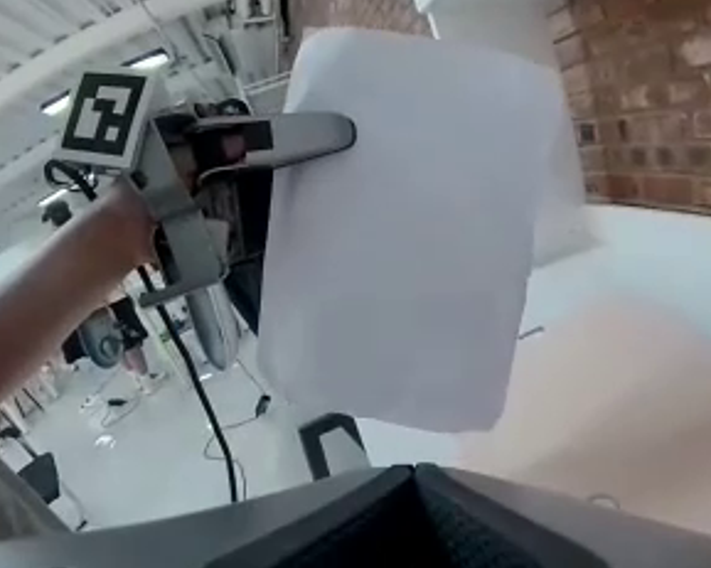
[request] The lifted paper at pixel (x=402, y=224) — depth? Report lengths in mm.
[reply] 248
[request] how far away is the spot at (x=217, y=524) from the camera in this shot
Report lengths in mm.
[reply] 72
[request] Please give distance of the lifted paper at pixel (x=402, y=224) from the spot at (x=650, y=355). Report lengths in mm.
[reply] 340
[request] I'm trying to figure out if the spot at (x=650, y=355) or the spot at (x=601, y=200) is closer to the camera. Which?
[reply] spot at (x=650, y=355)
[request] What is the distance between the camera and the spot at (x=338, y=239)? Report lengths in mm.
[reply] 261
